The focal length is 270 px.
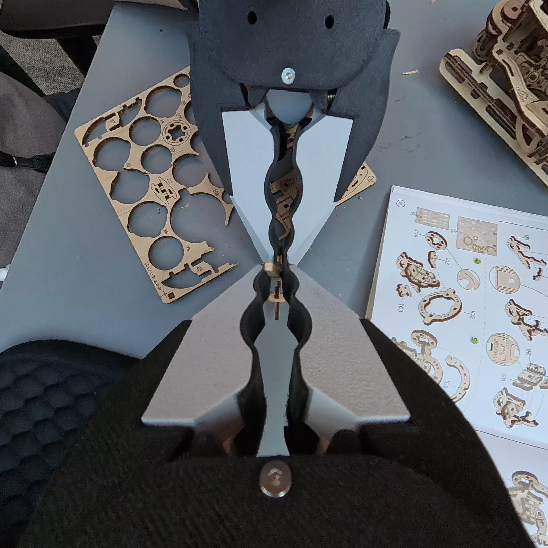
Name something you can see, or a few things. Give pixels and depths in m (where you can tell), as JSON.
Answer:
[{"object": "narrow wooden strip", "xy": [275, 293]}, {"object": "black honeycomb cushion", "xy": [27, 421], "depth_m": 0.174}, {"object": "open instruction booklet", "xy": [482, 298], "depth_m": 0.175}, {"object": "built wooden model", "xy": [534, 71], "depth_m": 0.177}, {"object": "punched-out wooden sheet", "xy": [163, 187], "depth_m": 0.216}]

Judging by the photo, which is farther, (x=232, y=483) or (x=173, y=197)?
(x=173, y=197)

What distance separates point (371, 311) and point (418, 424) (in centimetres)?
12.3

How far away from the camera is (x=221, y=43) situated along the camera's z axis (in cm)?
11.9

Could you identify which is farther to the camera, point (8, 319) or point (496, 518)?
point (8, 319)

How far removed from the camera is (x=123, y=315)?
20.2cm

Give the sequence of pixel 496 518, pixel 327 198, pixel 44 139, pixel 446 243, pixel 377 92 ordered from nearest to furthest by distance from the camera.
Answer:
pixel 496 518, pixel 377 92, pixel 327 198, pixel 446 243, pixel 44 139

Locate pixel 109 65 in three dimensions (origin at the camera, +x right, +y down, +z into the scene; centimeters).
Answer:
(-14.1, -17.8, 24.8)

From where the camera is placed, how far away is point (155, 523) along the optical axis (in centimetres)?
4.3

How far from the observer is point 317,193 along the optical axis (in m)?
0.15

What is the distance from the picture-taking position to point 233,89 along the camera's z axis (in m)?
0.13

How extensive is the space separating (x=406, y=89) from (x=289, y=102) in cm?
14.1

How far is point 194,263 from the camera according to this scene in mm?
205

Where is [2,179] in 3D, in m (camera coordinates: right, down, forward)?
(-0.245, -0.085, 0.257)

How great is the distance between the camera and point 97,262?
0.21m

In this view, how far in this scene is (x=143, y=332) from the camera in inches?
7.80

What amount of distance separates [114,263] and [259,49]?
171 mm
